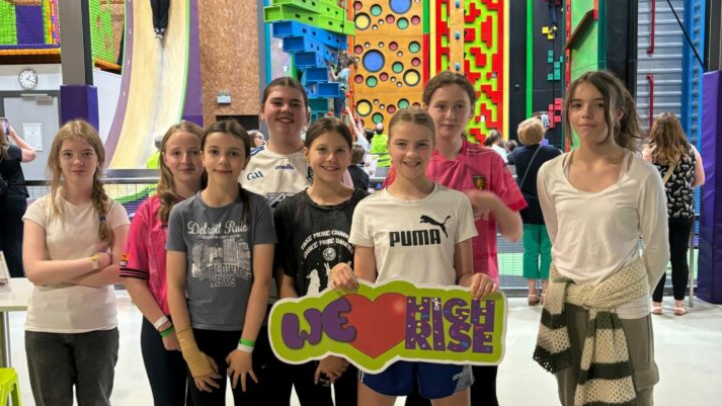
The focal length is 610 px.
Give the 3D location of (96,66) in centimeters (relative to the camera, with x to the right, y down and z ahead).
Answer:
(-450, -233, 1032)

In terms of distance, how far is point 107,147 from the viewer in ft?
26.9

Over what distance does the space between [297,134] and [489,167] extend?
0.66m

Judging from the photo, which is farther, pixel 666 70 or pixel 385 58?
pixel 385 58

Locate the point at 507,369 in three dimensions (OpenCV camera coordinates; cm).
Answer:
(84, 95, 347)

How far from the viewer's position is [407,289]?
65.5 inches

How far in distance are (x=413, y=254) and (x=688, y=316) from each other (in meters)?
3.62

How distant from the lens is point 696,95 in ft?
26.9

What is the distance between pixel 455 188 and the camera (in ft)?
6.30

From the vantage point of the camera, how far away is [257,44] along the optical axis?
30.1 ft

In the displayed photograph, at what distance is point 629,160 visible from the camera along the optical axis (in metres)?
1.84

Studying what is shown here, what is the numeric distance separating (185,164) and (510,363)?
239 centimetres

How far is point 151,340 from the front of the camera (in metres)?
1.93

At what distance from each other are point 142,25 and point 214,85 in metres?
1.29

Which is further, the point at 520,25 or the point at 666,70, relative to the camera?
the point at 520,25

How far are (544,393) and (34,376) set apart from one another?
2.35 m

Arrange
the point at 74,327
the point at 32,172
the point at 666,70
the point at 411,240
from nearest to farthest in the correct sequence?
the point at 411,240 < the point at 74,327 < the point at 666,70 < the point at 32,172

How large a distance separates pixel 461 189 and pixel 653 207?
1.84ft

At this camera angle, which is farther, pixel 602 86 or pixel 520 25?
pixel 520 25

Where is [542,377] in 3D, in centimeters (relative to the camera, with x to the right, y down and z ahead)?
(100, 96, 334)

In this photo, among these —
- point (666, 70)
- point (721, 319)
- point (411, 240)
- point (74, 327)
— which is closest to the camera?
point (411, 240)

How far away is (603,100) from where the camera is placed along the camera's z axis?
5.94ft

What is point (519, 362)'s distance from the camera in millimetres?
3546
